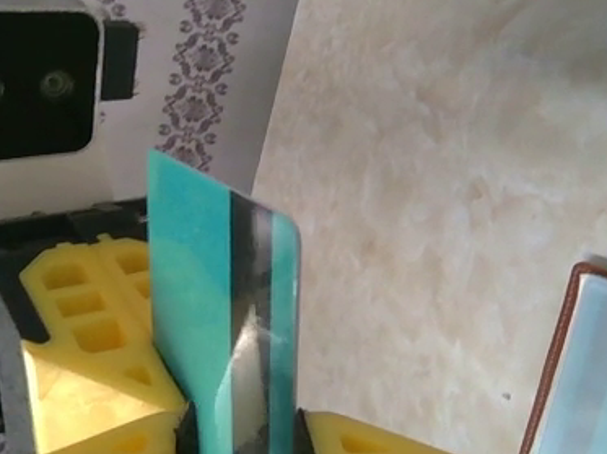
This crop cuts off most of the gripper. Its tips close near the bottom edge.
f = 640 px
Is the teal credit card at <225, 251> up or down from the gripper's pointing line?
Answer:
Up.
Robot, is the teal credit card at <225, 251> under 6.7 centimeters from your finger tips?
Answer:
Yes.
